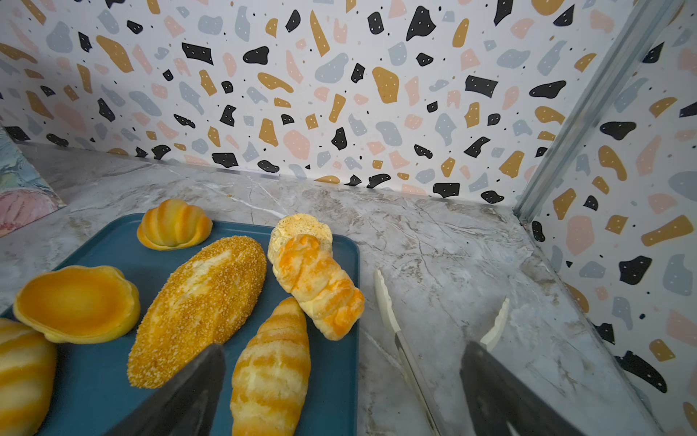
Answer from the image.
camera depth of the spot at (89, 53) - 45.4 cm
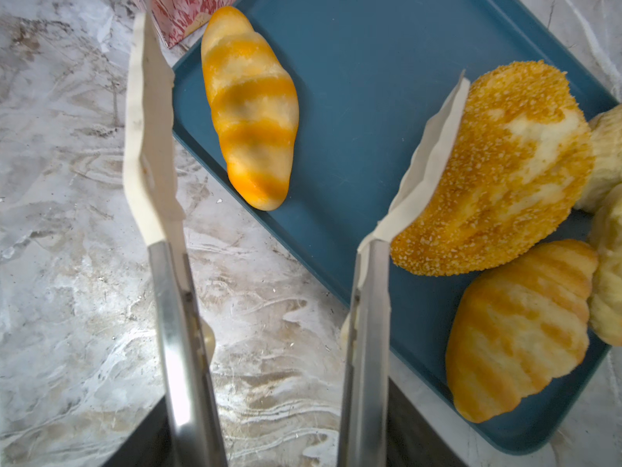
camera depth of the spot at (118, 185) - 18.0 cm
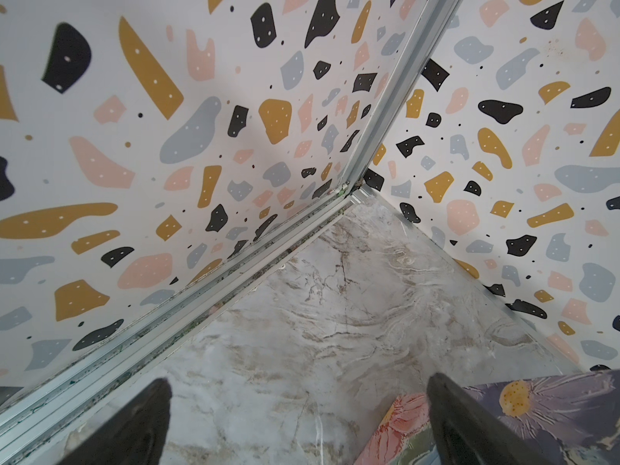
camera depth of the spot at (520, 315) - 47.9 cm
